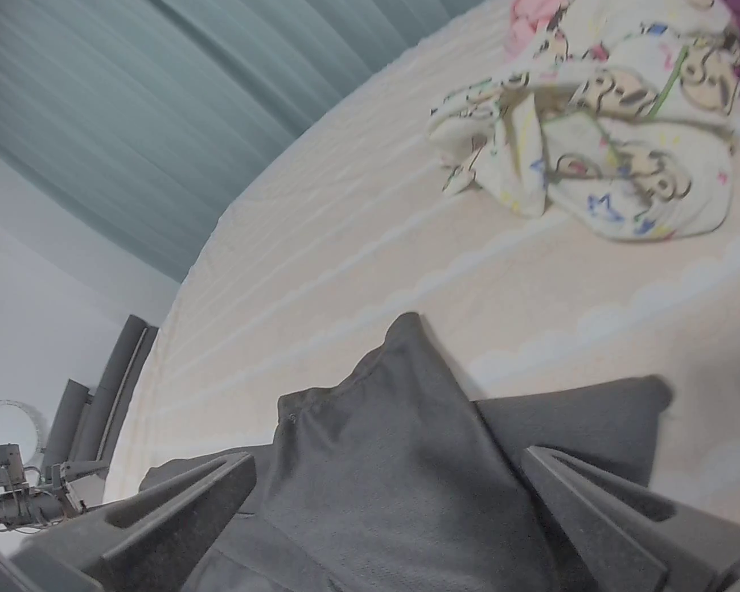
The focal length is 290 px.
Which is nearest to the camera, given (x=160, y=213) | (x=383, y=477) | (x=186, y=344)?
(x=383, y=477)

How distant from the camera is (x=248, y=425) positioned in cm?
26.2

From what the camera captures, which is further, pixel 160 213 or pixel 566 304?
pixel 160 213

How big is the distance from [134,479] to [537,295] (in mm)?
742

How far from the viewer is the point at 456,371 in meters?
0.15

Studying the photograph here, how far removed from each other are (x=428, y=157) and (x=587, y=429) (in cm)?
29.2

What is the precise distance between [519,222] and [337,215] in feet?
0.81

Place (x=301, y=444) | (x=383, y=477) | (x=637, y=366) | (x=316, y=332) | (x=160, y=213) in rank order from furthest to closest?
(x=160, y=213) > (x=316, y=332) > (x=301, y=444) > (x=383, y=477) > (x=637, y=366)

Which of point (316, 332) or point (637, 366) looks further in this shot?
point (316, 332)

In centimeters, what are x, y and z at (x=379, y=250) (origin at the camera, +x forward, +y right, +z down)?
(26.5, 0.9, -4.1)

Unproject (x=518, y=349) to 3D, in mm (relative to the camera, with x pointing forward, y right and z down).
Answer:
(137, 75, 26)

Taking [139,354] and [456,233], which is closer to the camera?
[456,233]

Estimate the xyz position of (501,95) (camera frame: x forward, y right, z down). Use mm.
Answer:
(154, 80, -125)

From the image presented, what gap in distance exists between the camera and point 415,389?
146 mm

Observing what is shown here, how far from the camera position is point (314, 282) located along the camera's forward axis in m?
0.32

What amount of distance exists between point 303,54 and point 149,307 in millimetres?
2106

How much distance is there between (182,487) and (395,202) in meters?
0.28

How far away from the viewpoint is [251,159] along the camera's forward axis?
1480 millimetres

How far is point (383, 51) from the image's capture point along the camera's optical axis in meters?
1.07

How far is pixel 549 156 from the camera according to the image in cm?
15.7

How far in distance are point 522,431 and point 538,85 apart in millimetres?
188

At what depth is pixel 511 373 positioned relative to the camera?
0.13 metres

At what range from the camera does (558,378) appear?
11.6 centimetres
